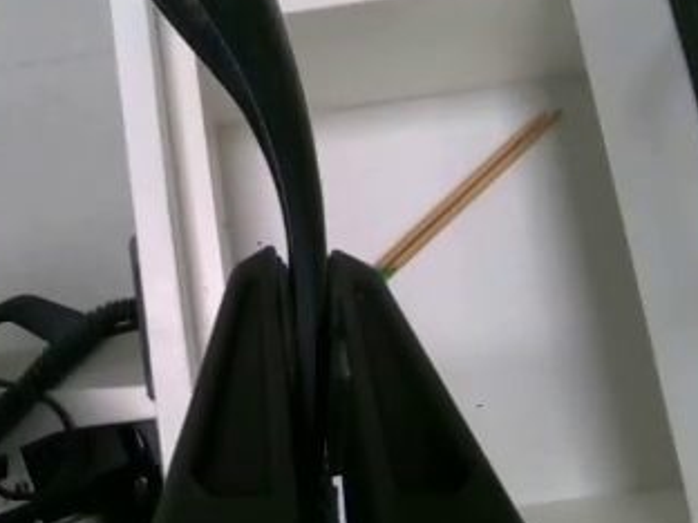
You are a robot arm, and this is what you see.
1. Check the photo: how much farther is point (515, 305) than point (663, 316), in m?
0.183 m
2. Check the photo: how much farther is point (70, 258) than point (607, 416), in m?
0.415 m
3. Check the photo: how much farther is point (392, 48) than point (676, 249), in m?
0.151 m
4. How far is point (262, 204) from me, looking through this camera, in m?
0.496 m
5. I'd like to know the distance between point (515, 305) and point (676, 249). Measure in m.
0.202 m
